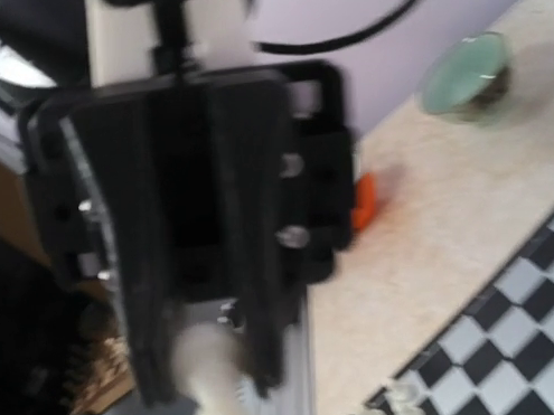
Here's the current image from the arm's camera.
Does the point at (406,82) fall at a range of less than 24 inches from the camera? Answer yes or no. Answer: No
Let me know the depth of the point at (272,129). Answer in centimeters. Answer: 12.9
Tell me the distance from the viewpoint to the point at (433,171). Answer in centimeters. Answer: 64.0
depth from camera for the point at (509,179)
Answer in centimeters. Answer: 52.9
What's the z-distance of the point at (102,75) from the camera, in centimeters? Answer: 16.7
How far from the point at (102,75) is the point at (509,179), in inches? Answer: 17.9
